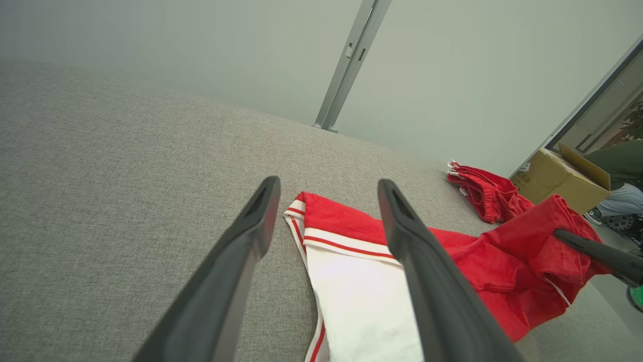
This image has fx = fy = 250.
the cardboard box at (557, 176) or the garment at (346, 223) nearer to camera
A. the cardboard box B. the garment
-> B.
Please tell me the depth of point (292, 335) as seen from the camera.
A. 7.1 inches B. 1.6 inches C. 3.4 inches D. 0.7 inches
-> A.
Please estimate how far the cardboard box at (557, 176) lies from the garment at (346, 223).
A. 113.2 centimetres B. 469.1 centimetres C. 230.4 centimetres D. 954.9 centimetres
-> A.
